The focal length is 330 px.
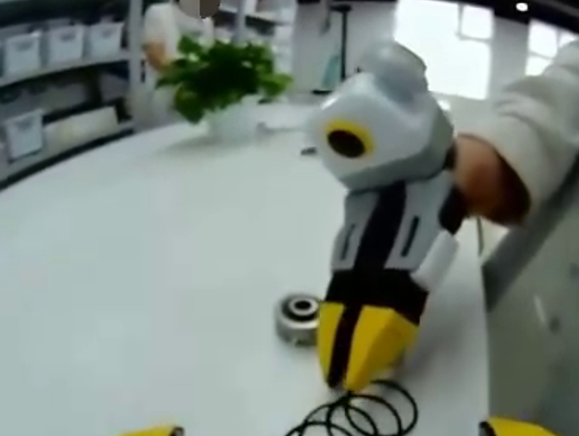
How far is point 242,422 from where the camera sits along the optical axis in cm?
16.0

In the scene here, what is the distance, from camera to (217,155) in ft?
2.466

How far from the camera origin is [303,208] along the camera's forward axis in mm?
439

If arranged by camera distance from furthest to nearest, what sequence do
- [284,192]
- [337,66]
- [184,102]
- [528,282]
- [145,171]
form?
1. [337,66]
2. [184,102]
3. [145,171]
4. [284,192]
5. [528,282]

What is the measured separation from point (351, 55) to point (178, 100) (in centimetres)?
447.2

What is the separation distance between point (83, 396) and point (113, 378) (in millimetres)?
26

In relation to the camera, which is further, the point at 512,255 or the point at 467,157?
the point at 512,255

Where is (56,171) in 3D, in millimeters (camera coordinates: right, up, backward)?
(-712, 175, -833)

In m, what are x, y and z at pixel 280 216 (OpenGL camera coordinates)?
(-0.012, 0.002, -0.418)

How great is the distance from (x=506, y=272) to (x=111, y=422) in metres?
0.374

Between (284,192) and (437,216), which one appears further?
(284,192)

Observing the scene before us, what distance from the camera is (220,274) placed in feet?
0.986

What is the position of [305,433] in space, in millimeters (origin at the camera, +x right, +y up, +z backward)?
(6, -116, -153)

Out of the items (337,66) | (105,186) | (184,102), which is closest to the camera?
(105,186)

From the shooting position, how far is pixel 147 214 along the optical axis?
445 millimetres

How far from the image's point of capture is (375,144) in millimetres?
181

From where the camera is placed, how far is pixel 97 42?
178.6 cm

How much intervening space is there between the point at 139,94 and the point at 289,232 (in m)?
2.296

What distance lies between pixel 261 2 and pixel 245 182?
3.928m

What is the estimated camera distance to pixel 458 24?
151.24 inches

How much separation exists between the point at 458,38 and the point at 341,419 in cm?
524.5

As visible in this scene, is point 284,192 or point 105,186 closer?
point 284,192

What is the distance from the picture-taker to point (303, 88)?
4640mm
